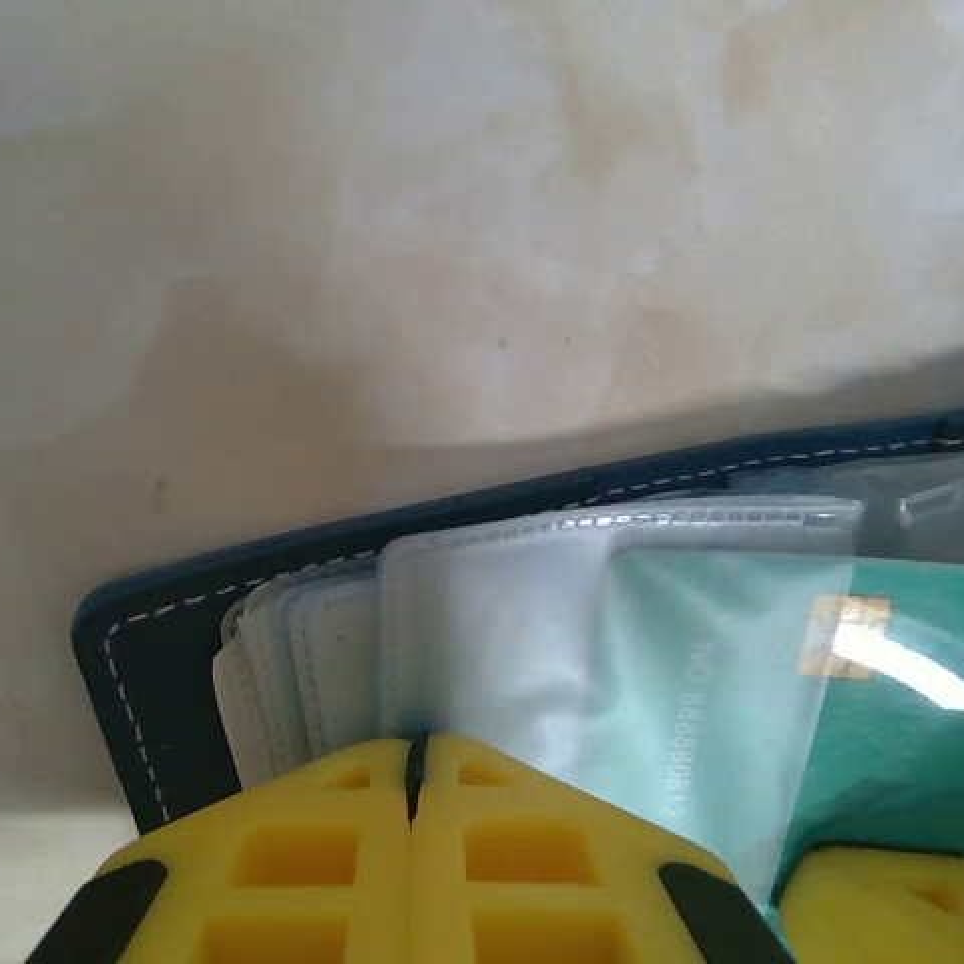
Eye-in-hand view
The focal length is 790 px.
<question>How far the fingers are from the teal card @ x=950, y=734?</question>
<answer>6.2 centimeters.</answer>
